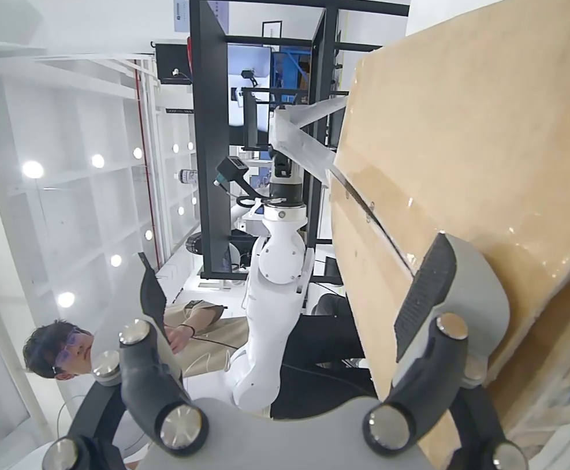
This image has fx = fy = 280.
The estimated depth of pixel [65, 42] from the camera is 314 cm.
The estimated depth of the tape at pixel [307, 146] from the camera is 40 cm.
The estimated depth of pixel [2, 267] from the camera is 339 cm.
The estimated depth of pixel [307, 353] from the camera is 88 cm.
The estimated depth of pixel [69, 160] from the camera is 413 cm.
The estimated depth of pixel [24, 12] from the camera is 296 cm.
